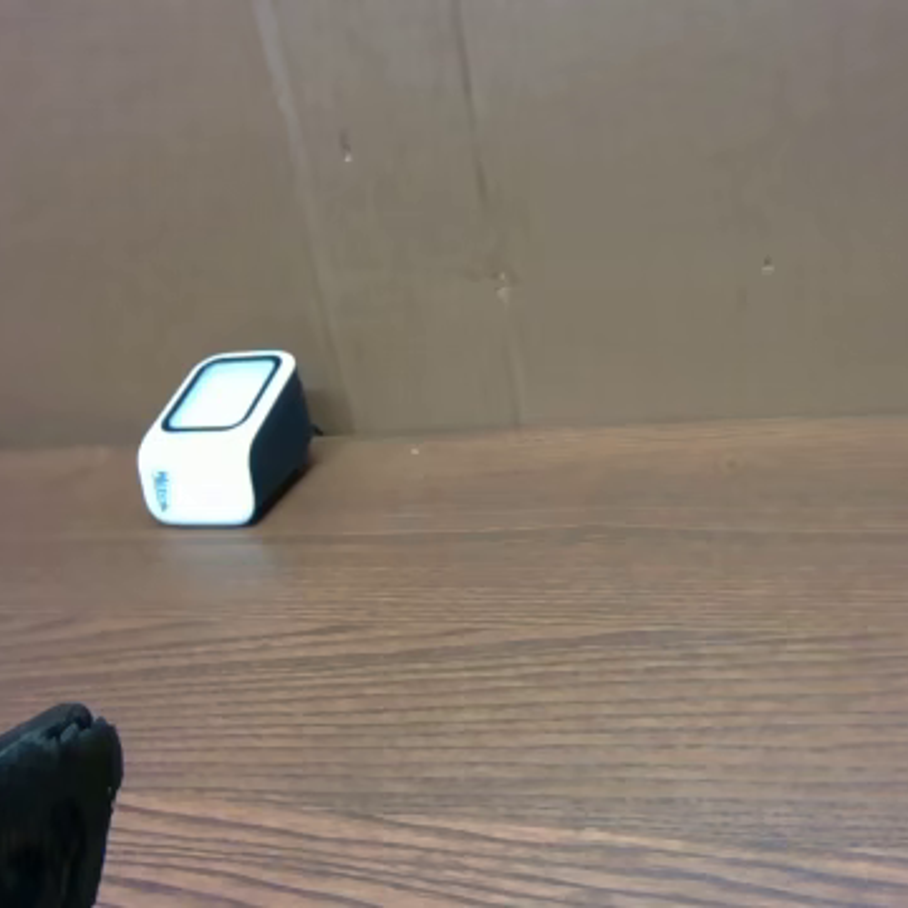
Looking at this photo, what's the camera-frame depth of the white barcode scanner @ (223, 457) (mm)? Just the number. 555
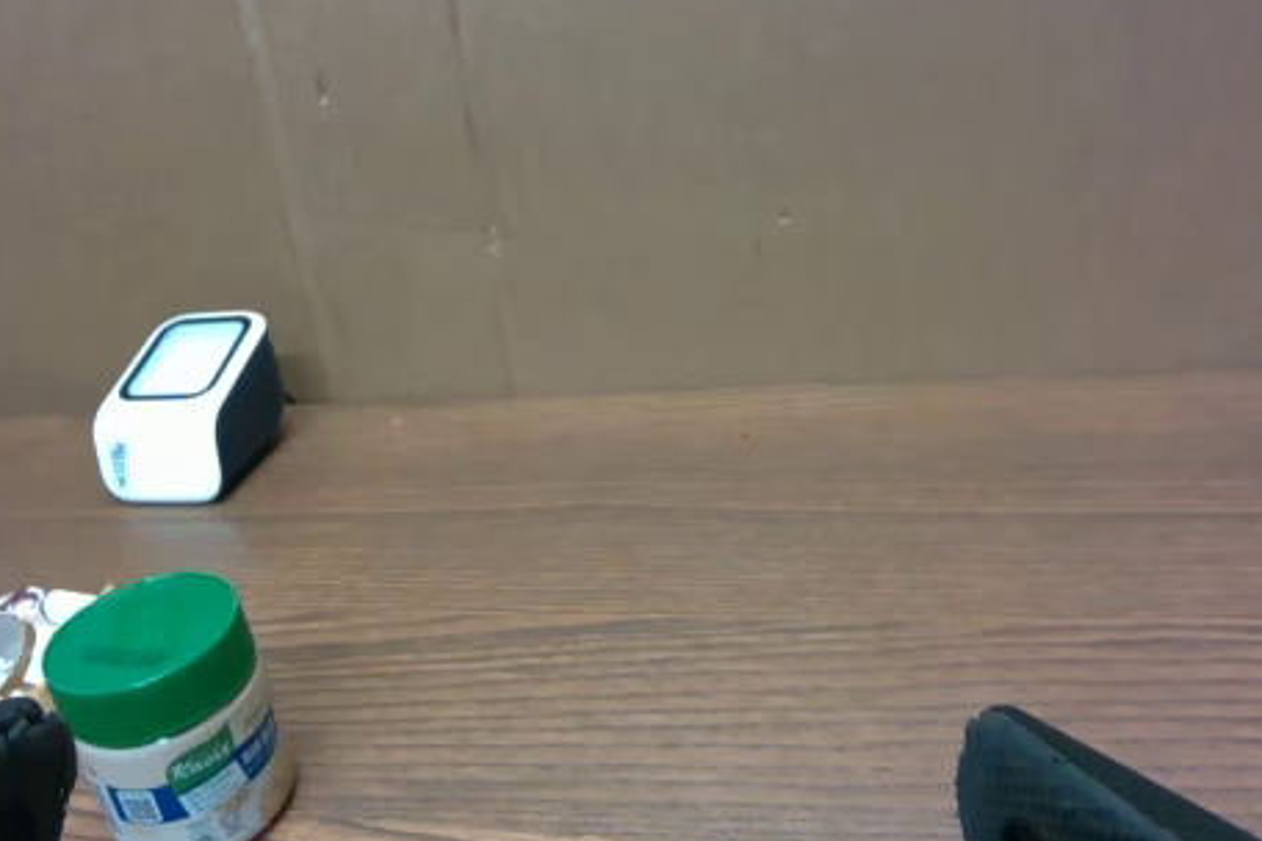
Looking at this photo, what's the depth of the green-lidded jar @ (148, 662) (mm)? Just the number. 289
